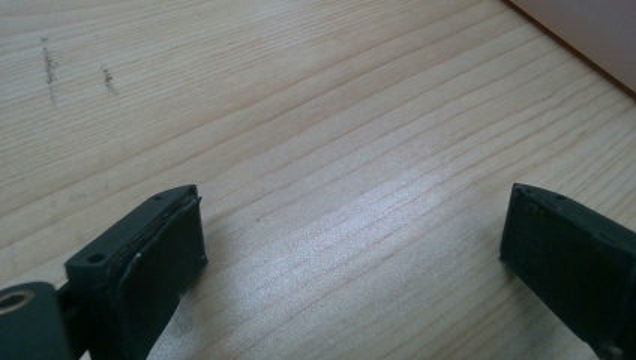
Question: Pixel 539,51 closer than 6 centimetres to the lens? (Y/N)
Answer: N

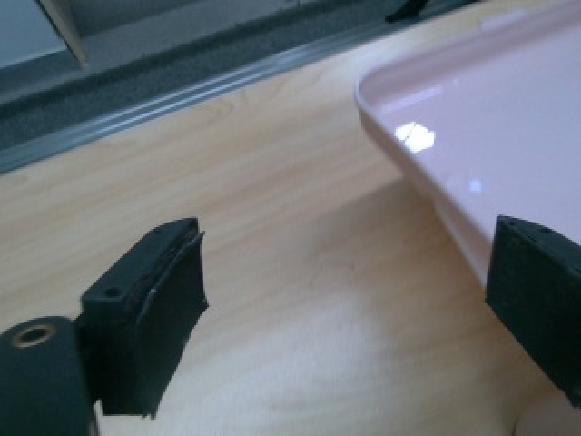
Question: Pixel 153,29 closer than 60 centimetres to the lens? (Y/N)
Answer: N

